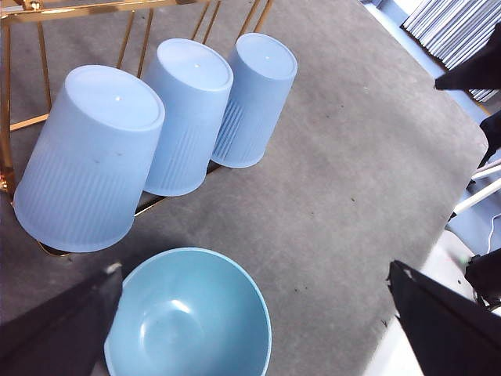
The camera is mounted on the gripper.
The arm's lateral step to align the jaws with the tilted cup at (x=86, y=157) is 99 mm to the left.
The arm's lateral step to align the jaws with the bowl at (x=192, y=321) is 54 mm to the left.
Along where the gripper points, the separation between its tips and the tilted cup at (x=86, y=157) is 94 mm.
Judging by the wrist camera, the tool tip reaches alignment with the tilted cup at (x=86, y=157) by moving up.
